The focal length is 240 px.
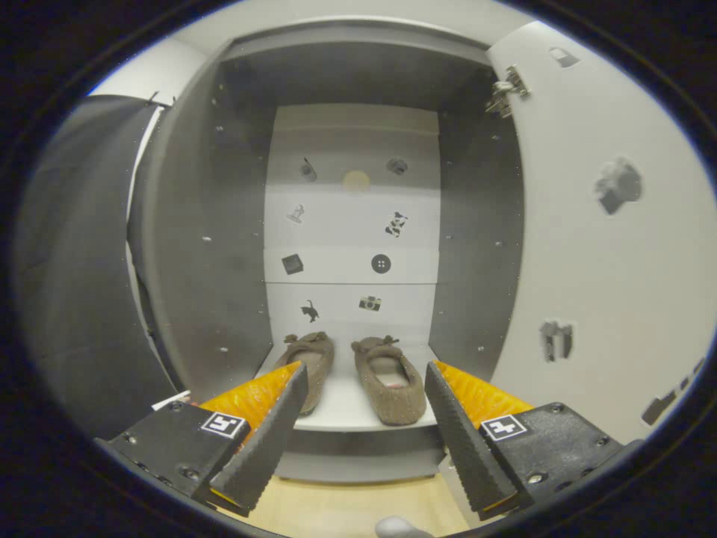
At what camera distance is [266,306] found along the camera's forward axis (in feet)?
1.472

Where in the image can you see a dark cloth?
(75, 276)

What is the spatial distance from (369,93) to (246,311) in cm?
52.0

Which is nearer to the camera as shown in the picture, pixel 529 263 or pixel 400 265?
pixel 529 263

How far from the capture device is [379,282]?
0.460 m

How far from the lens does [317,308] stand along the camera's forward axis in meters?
0.464

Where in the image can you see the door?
(597, 246)

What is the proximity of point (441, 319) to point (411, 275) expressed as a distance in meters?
0.114

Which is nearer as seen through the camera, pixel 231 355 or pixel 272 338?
pixel 231 355

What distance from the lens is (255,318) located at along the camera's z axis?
15.19 inches

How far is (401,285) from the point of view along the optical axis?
1.520 ft

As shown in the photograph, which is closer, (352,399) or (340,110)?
(352,399)

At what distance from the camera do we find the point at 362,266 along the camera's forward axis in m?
0.454

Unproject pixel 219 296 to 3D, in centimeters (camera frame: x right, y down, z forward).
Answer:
(-17.7, 3.9, 26.8)

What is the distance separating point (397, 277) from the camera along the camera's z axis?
1.510 feet

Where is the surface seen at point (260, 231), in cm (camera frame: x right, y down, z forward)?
(-18.2, -8.0, 41.4)

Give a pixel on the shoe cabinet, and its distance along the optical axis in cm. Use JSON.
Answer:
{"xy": [209, 246], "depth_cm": 24.5}

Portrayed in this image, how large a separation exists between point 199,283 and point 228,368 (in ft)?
0.467

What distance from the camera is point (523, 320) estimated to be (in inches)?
7.93

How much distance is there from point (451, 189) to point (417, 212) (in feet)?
0.288
